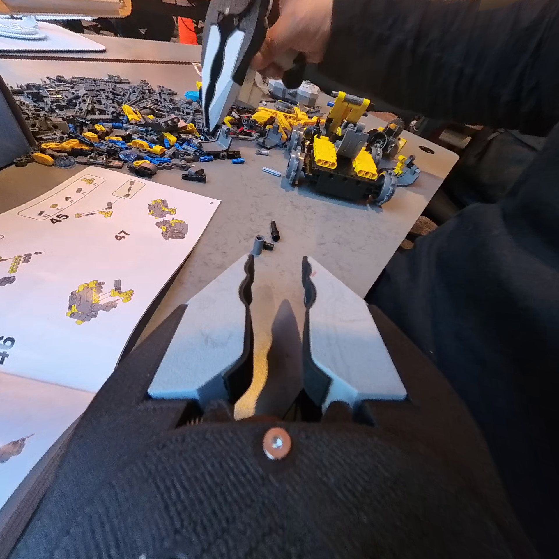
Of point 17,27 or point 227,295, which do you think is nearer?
point 227,295

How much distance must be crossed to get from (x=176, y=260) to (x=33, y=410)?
0.339ft

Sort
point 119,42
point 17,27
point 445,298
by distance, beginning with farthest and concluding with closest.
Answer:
point 119,42, point 17,27, point 445,298

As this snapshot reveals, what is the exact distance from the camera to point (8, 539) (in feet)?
0.252

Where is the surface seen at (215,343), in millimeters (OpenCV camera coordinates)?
(-21, 21, 77)

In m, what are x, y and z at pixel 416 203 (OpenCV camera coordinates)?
(0.189, -0.105, 0.324)

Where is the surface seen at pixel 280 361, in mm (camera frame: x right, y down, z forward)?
(1, 51, 145)

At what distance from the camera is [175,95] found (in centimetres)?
38.6

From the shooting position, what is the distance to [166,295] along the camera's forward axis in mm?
156

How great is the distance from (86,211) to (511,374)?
0.282m

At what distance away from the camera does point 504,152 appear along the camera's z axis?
76.6cm

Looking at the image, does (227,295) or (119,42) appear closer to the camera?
(227,295)

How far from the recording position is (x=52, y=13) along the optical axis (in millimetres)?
331

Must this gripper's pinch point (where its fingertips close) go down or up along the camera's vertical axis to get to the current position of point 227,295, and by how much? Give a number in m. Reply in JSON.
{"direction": "down", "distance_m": 0.022}

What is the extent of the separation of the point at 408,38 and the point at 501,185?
0.740 metres

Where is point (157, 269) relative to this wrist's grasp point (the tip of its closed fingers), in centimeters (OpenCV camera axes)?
(-8.2, 0.8, 0.6)

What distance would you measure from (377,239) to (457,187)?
35.18 inches

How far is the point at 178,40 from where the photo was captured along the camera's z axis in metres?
2.478

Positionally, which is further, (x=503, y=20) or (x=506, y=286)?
(x=503, y=20)

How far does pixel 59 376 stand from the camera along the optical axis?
0.369 feet

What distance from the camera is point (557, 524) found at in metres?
0.090

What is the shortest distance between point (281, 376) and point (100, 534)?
106 millimetres

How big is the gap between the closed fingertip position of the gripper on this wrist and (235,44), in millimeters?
255

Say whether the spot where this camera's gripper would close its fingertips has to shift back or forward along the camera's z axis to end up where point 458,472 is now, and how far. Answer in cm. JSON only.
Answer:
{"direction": "back", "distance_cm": 10.3}

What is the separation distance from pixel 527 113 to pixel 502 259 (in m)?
0.306

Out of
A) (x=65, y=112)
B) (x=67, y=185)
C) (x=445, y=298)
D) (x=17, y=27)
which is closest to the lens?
(x=445, y=298)

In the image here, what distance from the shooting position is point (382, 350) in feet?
0.246
